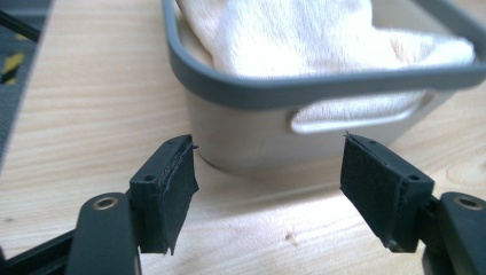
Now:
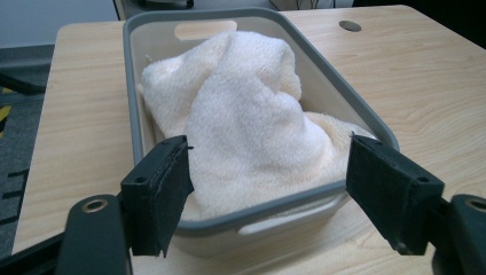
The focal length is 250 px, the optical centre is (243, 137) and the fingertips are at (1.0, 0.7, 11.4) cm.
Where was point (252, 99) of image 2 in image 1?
out of view
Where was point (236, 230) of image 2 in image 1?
[288, 118]
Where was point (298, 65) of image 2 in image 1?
out of view
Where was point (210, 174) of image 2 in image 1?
[255, 61]
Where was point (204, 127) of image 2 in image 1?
[251, 1]
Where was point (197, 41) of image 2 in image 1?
out of view
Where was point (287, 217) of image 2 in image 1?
[347, 122]
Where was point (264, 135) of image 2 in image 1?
[326, 19]
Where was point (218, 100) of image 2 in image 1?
out of view
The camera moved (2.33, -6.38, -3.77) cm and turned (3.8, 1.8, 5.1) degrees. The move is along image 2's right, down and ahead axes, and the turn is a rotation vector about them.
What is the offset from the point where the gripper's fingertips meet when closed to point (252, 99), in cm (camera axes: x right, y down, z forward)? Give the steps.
Same point in image 1: out of view, so can't triangulate
Estimated depth: about 18.9 cm
Right of the camera = (x - centre x) * depth / focal length = (252 - 243) * 18.9 / 250 = 0.7 cm
Down from the camera = (y - centre y) * depth / focal length = (99 - 137) * 18.9 / 250 = -2.9 cm
Offset = (right, down, depth) - fingertips = (0.7, -2.9, 18.9) - (1.0, 0.7, 11.4) = (-0.3, -3.6, 7.5) cm
Would the fingertips close on that exact spot? no
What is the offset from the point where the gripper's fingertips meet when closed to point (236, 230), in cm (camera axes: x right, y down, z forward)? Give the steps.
Same point in image 1: (288, 118)
Lens distortion: small
With the camera's turn undone = (288, 118) rotated by (-3.8, -1.8, -5.1) degrees = (279, 131)
Shift in y = 131 - 230 = -99 px
Pixels from centre = 131 - 137 = -6 px
Depth = (focal length * move down - pixels from centre * move ahead) / shift = (250 * (-6.38) - (-6) * (-3.77)) / (-99) = (-1595 - 22.62) / (-99) = -1617.62 / (-99) = 16.3 cm
Right of the camera = (x - centre x) * depth / focal length = (236 - 243) * 16.3 / 250 = -0.5 cm
Down from the camera = (y - centre y) * depth / focal length = (230 - 137) * 16.3 / 250 = 6.1 cm
Offset = (right, down, depth) - fingertips = (-0.5, 6.1, 16.3) - (1.0, 0.7, 11.4) = (-1.5, 5.4, 4.9) cm
Would the fingertips close on that exact spot? no
